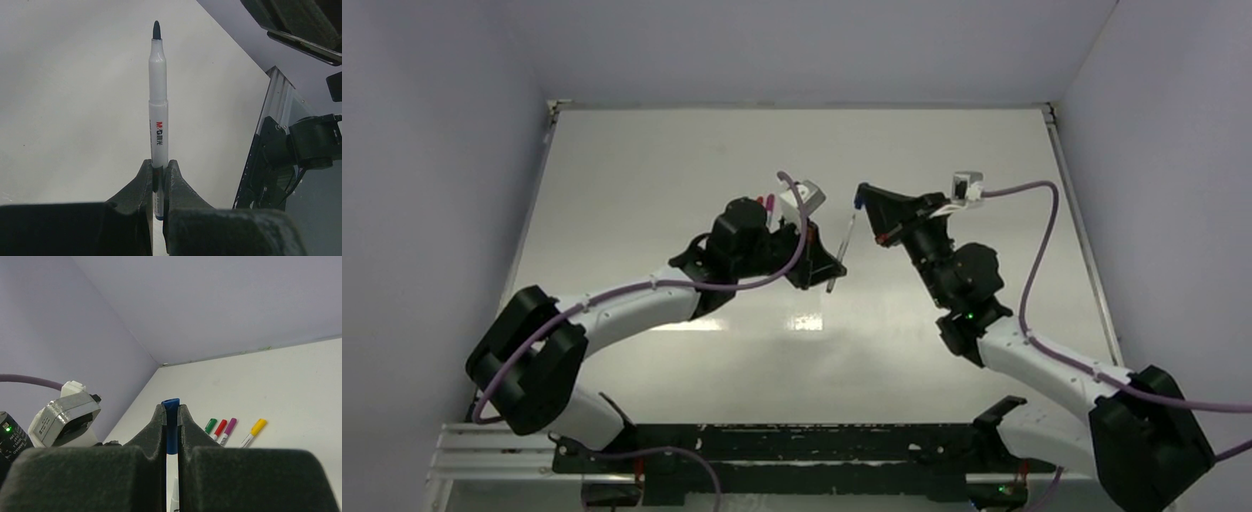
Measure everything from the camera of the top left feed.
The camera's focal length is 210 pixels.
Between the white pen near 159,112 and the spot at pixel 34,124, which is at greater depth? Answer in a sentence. The spot at pixel 34,124 sits farther back.
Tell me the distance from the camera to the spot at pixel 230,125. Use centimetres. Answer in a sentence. The depth is 43.6 centimeters.
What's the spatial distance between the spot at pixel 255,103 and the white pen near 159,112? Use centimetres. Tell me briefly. Approximately 45.9 centimeters.
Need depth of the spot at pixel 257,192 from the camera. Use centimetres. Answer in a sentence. That's 40.5 centimeters.
